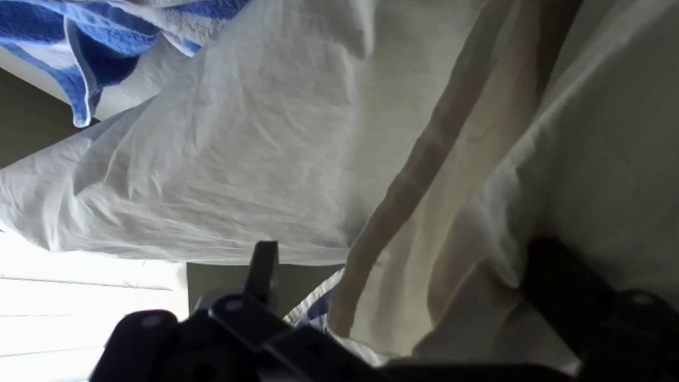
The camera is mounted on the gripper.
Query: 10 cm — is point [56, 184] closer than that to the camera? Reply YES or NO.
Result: NO
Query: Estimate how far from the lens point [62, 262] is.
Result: About 63.5 cm
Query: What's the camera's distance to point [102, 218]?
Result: About 28.4 cm
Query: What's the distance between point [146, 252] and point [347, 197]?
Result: About 19.2 cm
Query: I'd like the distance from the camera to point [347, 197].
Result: About 26.3 cm
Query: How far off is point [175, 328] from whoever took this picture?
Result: About 10.3 cm
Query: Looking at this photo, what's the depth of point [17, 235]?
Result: About 34.7 cm
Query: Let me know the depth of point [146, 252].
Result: About 36.3 cm
